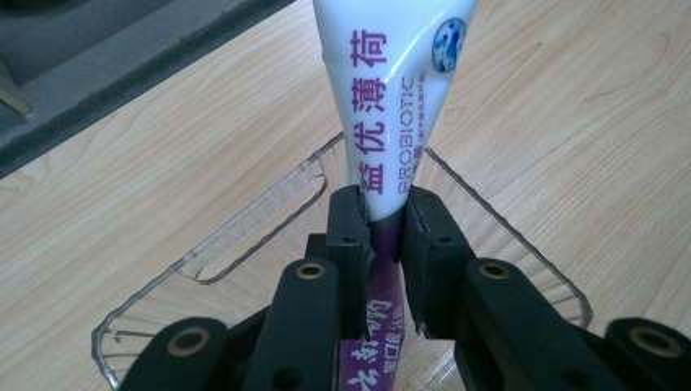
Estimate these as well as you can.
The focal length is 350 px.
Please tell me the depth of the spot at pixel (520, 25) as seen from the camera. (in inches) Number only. 11.6
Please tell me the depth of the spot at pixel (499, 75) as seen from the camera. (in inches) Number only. 10.7
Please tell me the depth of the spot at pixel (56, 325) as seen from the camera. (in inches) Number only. 8.4
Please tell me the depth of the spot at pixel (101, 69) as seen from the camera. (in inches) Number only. 44.5
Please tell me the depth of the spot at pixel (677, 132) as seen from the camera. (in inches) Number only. 9.4
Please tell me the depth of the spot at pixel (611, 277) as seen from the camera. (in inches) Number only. 7.9
